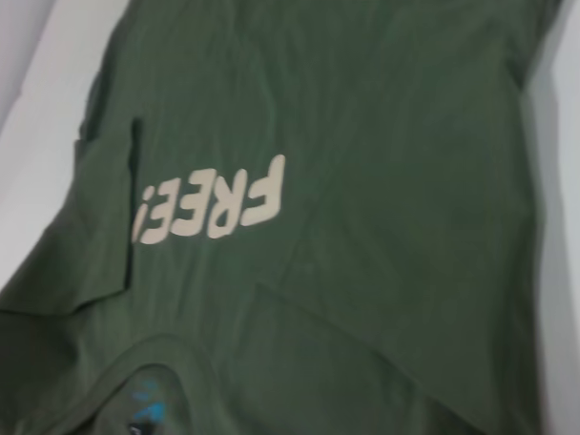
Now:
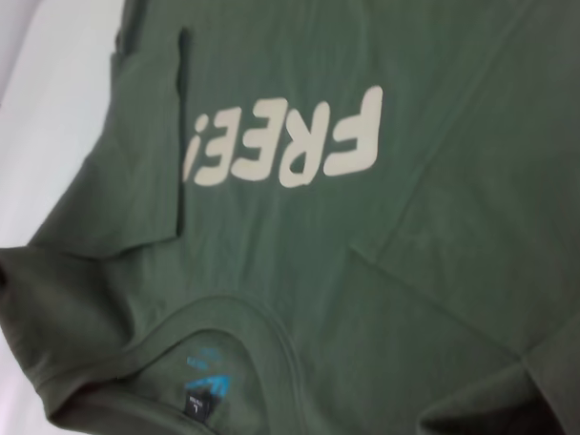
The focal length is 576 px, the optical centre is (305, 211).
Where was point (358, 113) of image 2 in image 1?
[267, 175]
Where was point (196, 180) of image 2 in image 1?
[143, 240]
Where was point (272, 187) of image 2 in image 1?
[202, 239]
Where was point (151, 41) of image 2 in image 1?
[109, 128]
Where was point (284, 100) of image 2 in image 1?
[213, 170]
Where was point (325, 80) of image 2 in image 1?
[243, 151]
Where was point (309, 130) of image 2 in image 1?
[231, 191]
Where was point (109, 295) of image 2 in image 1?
[65, 347]
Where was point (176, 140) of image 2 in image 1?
[127, 209]
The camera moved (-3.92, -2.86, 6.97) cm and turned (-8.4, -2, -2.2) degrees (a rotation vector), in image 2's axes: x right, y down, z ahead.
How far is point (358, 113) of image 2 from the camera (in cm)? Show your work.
In image 1: (267, 175)
Lens distortion: small
Without the rotation = (267, 175) rotated by (8.4, 2, 2.2) degrees = (290, 88)
Shift in x = 290 - 358 = -68 px
Pixels from centre = 290 - 305 = -15 px
Depth = (focal length × move right - pixels from centre × move ahead) / shift = (576 × (-3.92) - (-15) × 6.97) / (-68) = (-2257.92 - (-104.55)) / (-68) = -2153.37 / (-68) = 31.7 cm
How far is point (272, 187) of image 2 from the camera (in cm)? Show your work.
In image 1: (202, 239)
Lens distortion: small
Without the rotation = (202, 239) rotated by (8.4, 2, 2.2) degrees = (223, 151)
Shift in x = 223 - 272 = -49 px
Pixels from centre = 223 - 305 = -82 px
Depth = (focal length × move right - pixels from centre × move ahead) / shift = (576 × (-3.92) - (-82) × 6.97) / (-49) = (-2257.92 - (-571.54)) / (-49) = -1686.38 / (-49) = 34.4 cm
